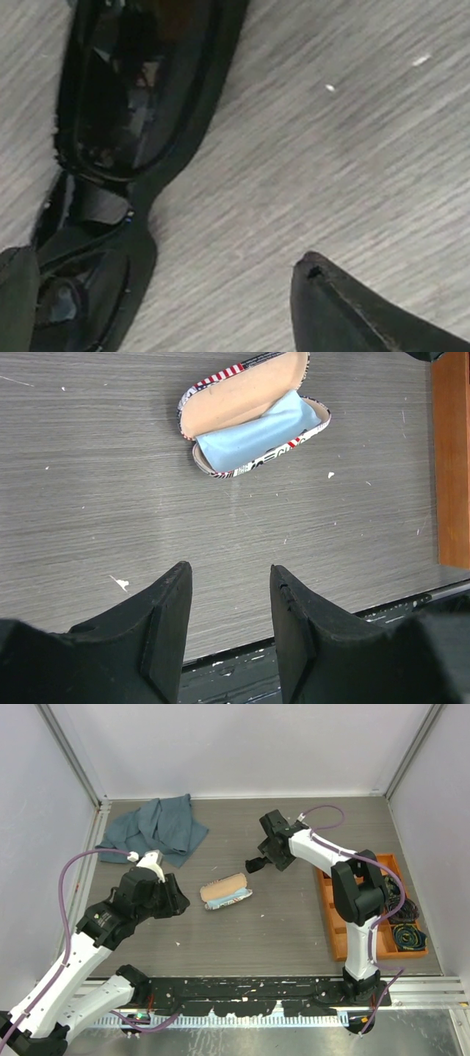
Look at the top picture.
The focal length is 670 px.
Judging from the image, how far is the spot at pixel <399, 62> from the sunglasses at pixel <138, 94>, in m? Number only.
0.06
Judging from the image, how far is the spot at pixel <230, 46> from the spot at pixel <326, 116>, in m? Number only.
0.03
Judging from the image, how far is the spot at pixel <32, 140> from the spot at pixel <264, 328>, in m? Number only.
0.09
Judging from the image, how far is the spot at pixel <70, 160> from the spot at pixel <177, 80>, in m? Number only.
0.03
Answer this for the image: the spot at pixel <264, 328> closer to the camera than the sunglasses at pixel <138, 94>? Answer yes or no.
No
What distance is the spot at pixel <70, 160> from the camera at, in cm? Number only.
15
